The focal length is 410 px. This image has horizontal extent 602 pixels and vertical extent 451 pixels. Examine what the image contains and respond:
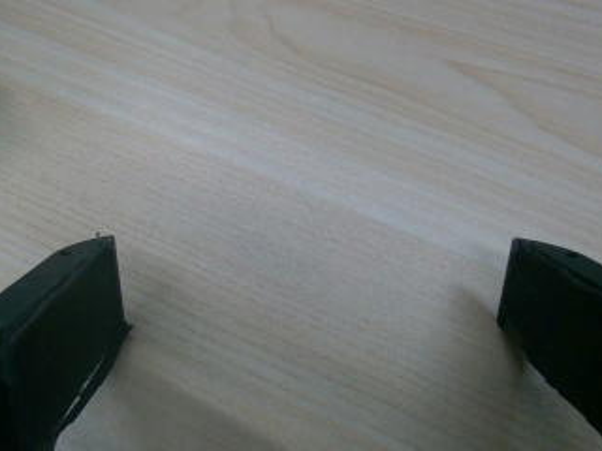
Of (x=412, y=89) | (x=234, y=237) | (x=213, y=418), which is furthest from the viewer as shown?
(x=412, y=89)

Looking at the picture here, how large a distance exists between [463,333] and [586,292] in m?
0.035

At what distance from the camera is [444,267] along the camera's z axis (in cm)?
10.7

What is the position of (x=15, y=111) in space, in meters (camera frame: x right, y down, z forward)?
(-0.090, -0.036, 0.123)

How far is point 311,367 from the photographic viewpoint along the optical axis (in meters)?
0.093

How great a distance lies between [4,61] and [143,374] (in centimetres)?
12.0

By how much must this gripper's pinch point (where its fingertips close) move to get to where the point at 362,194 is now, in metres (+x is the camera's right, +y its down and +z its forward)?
(0.016, -0.015, 0.003)

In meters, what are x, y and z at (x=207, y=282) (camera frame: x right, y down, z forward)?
(-0.023, 0.014, 0.101)

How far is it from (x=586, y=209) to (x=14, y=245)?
0.155m

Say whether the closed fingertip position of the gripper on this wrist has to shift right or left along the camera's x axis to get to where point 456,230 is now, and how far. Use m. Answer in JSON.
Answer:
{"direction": "right", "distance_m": 0.040}

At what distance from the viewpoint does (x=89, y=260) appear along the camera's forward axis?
6.7 centimetres

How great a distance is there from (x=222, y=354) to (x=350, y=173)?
6.1cm

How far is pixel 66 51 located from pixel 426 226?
0.435ft

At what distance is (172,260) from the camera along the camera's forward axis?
103 millimetres

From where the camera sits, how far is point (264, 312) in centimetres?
9.8

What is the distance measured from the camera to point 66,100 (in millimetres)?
126

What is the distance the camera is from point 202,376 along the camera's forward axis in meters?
0.090

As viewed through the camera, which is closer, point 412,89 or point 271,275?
point 271,275

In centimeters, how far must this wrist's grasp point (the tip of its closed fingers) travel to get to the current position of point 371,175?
2.9

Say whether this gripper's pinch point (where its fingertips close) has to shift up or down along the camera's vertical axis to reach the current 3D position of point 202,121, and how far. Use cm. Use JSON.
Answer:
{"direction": "up", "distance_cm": 3.9}

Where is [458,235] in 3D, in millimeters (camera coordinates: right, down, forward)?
(42, 3, 112)

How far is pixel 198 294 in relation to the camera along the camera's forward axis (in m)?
0.099

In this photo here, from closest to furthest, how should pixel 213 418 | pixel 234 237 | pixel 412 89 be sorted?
1. pixel 213 418
2. pixel 234 237
3. pixel 412 89

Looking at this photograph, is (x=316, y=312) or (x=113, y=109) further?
(x=113, y=109)

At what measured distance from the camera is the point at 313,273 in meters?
0.104

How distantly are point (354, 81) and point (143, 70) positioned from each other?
0.232 feet
